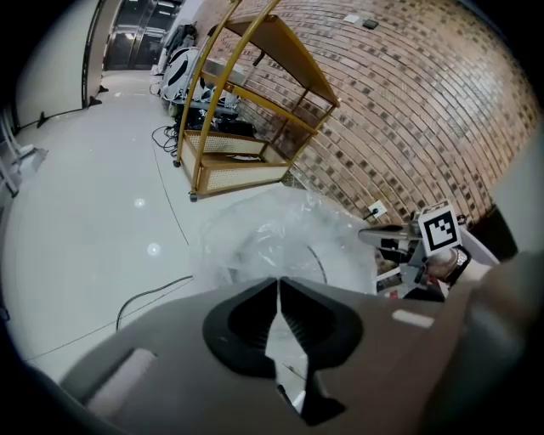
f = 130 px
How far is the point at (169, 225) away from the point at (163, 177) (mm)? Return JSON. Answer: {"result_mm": 255}
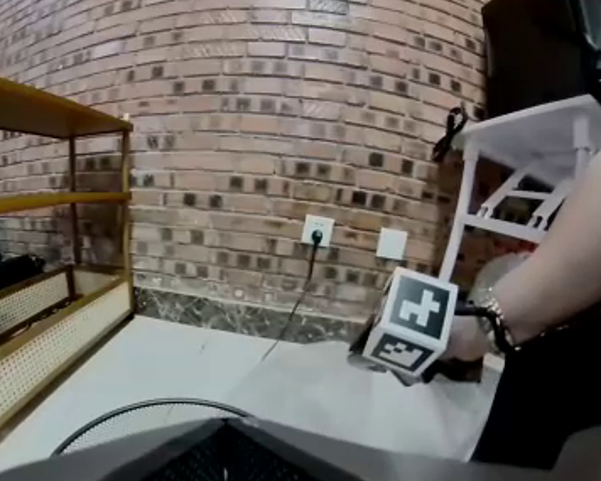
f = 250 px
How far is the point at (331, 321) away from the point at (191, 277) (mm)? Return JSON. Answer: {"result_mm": 497}
